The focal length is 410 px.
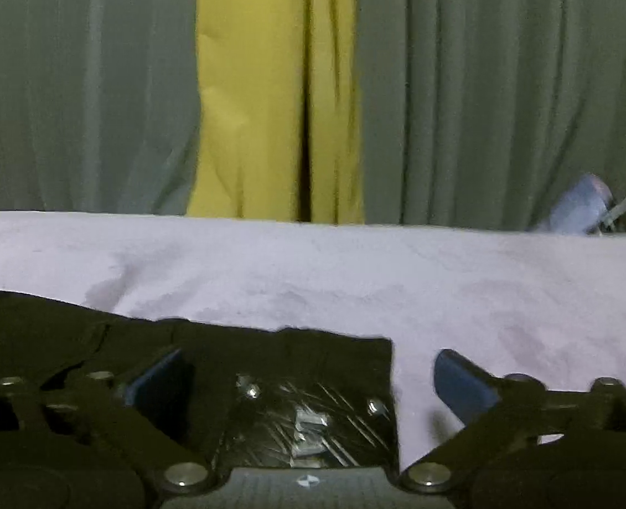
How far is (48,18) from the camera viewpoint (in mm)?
751

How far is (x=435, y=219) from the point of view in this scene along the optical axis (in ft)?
3.45

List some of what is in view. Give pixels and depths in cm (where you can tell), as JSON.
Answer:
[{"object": "pants", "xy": [54, 324]}, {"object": "yellow strip", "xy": [275, 75], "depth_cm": 80.3}]

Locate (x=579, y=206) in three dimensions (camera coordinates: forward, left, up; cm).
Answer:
(99.5, -76.8, 13.7)

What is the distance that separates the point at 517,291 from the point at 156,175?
33.04 inches

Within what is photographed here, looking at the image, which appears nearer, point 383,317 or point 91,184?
point 383,317

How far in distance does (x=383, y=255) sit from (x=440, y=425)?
173mm

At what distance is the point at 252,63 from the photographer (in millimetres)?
792

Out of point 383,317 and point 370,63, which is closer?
point 383,317

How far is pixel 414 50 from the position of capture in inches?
33.26

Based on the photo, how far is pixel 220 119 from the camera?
2.734ft

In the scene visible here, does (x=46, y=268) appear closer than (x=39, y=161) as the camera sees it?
Yes

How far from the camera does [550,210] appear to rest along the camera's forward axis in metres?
1.09

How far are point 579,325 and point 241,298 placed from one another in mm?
236

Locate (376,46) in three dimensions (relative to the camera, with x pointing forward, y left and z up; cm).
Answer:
(84.2, -14.4, 47.3)

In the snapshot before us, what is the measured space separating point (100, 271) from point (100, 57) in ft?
2.58

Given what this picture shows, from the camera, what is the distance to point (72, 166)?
93.4 centimetres

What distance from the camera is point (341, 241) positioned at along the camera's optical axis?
347mm
